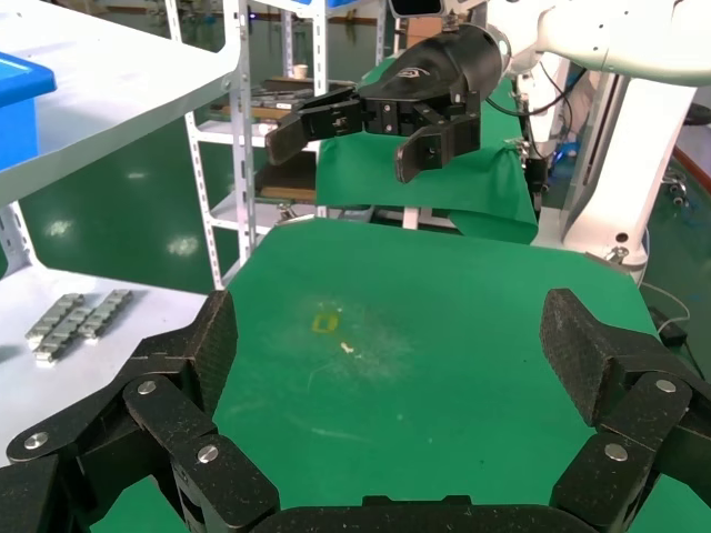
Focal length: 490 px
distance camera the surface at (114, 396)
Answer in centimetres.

approximately 10.3 cm

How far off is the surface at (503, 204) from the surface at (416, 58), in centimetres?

approximately 115.3 cm

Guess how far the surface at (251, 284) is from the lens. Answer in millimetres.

approximately 711 mm

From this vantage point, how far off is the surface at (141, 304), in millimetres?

approximately 841 mm

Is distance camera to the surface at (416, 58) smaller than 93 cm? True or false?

true

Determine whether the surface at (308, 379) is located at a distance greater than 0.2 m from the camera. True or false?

true

